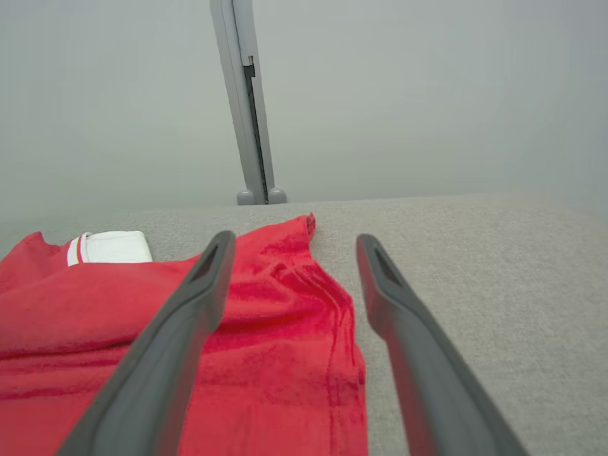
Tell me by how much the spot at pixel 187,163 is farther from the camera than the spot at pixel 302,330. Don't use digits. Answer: forty-four centimetres
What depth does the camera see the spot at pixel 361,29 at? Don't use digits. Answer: forty-nine centimetres
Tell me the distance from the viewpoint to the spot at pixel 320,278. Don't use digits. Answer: twenty centimetres
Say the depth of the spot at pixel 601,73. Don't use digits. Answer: fifty centimetres
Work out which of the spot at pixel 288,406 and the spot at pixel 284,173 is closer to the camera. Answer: the spot at pixel 288,406
